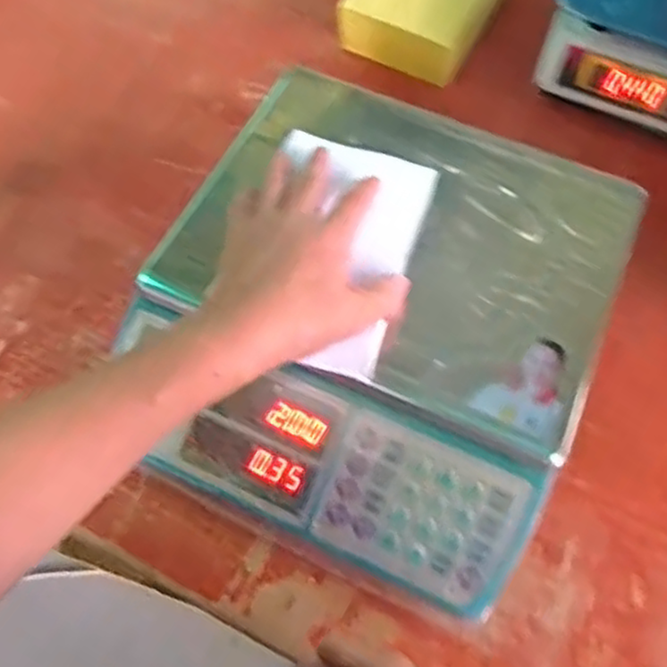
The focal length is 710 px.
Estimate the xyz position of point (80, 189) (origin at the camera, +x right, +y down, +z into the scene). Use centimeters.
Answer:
(-21.9, -12.8, 63.0)

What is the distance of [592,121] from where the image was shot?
66.0cm

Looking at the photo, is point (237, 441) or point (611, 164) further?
point (611, 164)

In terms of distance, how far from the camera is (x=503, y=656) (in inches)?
18.40

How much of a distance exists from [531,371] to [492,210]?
0.427ft

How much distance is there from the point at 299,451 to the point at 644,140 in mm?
452

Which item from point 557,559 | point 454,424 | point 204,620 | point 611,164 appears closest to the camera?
point 454,424

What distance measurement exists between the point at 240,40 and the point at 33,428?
19.55 inches

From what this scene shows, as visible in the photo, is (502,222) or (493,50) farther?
(493,50)

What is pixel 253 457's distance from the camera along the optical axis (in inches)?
18.92

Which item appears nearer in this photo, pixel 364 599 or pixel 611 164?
pixel 364 599

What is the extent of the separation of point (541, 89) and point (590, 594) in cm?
44.5

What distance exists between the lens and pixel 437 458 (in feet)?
1.462

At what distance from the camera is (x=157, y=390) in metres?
0.378

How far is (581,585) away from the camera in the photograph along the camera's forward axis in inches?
18.94

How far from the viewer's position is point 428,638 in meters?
0.469

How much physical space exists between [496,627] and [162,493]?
0.801 feet

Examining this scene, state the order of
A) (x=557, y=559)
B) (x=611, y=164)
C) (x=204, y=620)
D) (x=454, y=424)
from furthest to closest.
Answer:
(x=204, y=620) > (x=611, y=164) > (x=557, y=559) > (x=454, y=424)

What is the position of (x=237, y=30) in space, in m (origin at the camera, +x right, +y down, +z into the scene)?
(-0.098, -0.313, 0.716)

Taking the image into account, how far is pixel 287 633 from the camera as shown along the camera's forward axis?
485 millimetres

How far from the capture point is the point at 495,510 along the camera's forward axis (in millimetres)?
442

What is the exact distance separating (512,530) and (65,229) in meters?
0.432

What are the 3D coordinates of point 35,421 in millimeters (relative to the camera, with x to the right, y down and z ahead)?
(-142, 41, 359)
